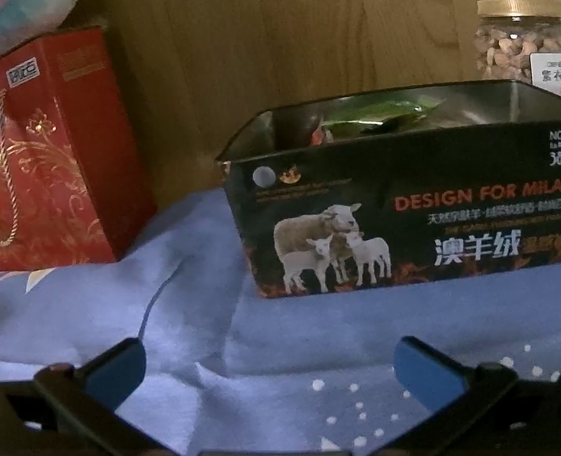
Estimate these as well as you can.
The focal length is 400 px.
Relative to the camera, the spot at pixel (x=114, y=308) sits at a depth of 24 cm.
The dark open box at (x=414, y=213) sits 19 cm from the camera.
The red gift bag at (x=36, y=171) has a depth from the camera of 28 cm.
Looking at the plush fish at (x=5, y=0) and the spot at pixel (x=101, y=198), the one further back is the spot at pixel (x=101, y=198).
